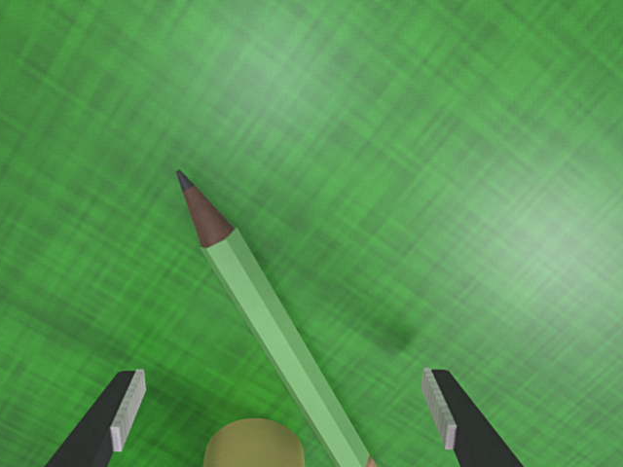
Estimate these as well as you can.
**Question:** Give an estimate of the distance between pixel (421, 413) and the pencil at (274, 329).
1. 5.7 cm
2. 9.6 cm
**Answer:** 1

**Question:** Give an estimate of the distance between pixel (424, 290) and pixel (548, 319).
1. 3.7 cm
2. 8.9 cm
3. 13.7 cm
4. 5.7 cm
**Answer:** 1

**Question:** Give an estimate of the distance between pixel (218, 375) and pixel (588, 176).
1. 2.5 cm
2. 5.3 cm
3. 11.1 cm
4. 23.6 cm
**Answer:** 3

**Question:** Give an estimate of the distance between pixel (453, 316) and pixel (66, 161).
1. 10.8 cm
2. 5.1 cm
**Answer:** 1

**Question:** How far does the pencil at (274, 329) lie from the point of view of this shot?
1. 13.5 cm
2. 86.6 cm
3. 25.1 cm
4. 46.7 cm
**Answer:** 1

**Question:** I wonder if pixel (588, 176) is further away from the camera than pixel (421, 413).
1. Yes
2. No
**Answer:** 2

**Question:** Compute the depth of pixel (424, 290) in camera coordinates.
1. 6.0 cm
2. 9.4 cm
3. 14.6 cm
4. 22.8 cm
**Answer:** 3

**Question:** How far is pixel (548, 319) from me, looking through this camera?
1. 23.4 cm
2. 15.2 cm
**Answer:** 2

